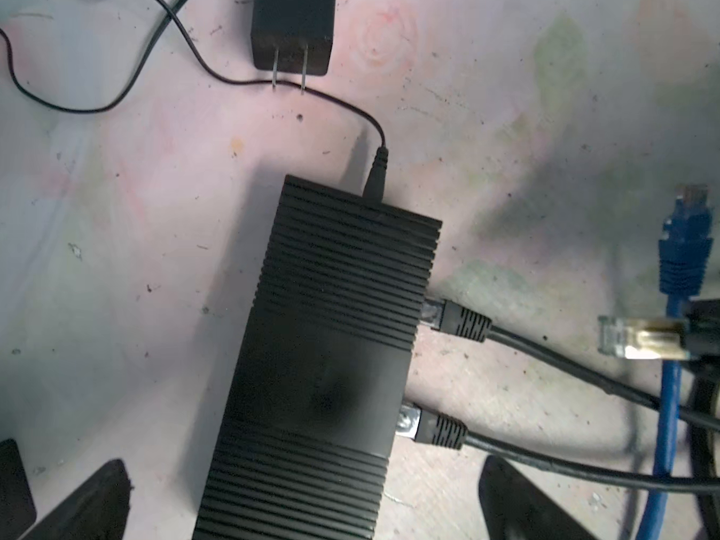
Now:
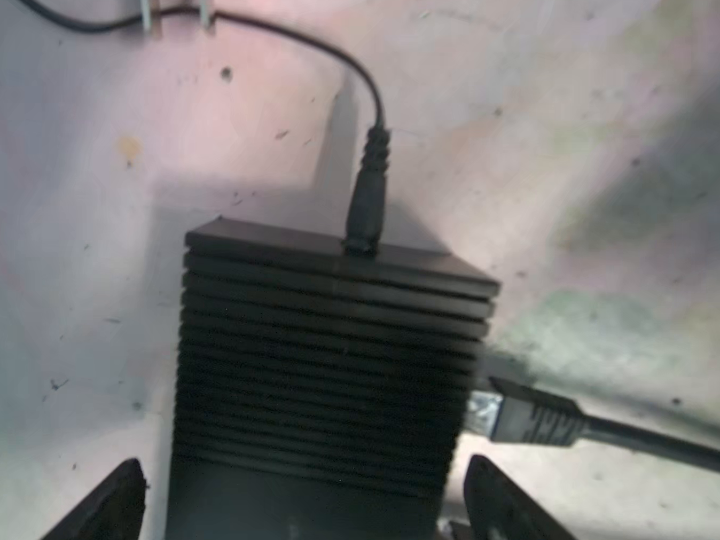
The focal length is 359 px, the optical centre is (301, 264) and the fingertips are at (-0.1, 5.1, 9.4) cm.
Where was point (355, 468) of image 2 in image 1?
[361, 324]
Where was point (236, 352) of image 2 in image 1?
[301, 242]
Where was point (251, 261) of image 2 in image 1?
[316, 192]
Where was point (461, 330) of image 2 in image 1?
[423, 244]
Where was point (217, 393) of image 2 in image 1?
[286, 267]
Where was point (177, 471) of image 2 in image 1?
[252, 320]
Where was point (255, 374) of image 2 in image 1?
[310, 256]
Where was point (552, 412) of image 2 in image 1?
[472, 314]
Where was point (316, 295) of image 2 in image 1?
[347, 214]
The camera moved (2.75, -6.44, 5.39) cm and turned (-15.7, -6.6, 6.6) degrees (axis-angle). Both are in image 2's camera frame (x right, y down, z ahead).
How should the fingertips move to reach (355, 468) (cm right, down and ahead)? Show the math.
Match in image 1: (361, 324)
Lens distortion: small
With the camera's turn undone = (361, 324) rotated by (15.7, 6.6, -6.6) degrees = (405, 215)
Disparity in y = 215 - 468 = -253 px
Pixels from centre = 215 - 264 = -49 px
Depth = (focal length * move down - pixels from centre * move ahead) / disparity = (359 * (-6.44) - (-49) * 5.39) / (-253) = (-2311.96 - (-264.11)) / (-253) = -2047.85 / (-253) = 8.1 cm
Right of the camera: about 1.2 cm
Down from the camera: about 4.3 cm
Offset = (right, down, depth) - fingertips = (1.2, 4.3, 8.1) - (-0.1, 5.1, 9.4) = (1.3, -0.8, -1.3) cm
If I closed now, would that point be between the fingertips? maybe
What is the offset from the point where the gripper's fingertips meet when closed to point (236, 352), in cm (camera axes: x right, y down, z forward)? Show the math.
Match in image 1: (301, 242)
Lens distortion: small
With the camera's turn undone = (301, 242) rotated by (15.7, 6.6, -6.6) degrees = (335, 136)
Disparity in y = 136 - 352 = -216 px
Pixels from centre = 136 - 264 = -128 px
Depth = (focal length * move down - pixels from centre * move ahead) / disparity = (359 * (-6.44) - (-128) * 5.39) / (-216) = (-2311.96 - (-689.92)) / (-216) = -1622.04 / (-216) = 7.5 cm
Right of the camera: about -1.3 cm
Down from the camera: about 1.7 cm
Offset = (right, down, depth) - fingertips = (-1.3, 1.7, 7.5) - (-0.1, 5.1, 9.4) = (-1.2, -3.4, -1.9) cm
If I closed now, would that point be between the fingertips? no
